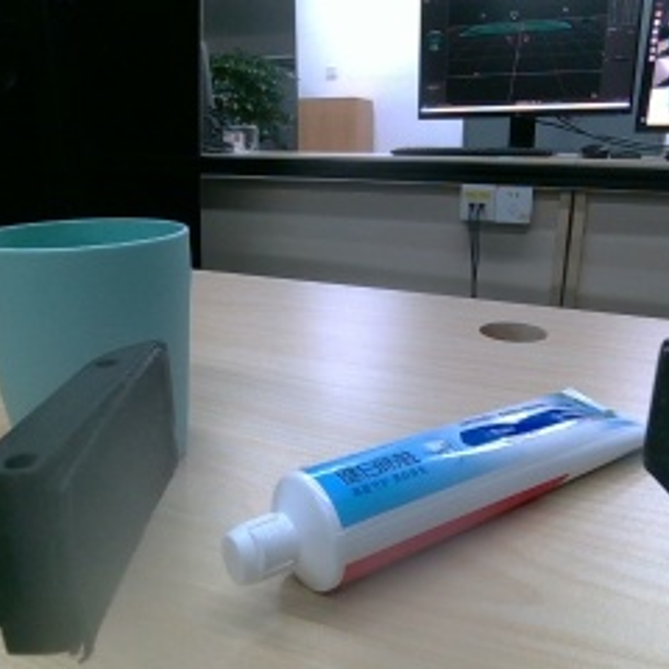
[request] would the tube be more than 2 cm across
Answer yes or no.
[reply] yes
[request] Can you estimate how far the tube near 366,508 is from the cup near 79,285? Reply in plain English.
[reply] Close to 12.5 cm.
